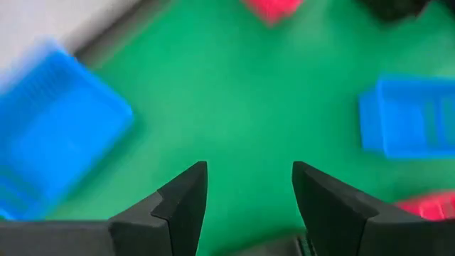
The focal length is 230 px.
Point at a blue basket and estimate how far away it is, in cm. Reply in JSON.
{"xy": [407, 106], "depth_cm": 39.0}
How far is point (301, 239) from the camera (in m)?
0.316
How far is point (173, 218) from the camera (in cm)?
6.0
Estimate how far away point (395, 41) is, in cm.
40.1
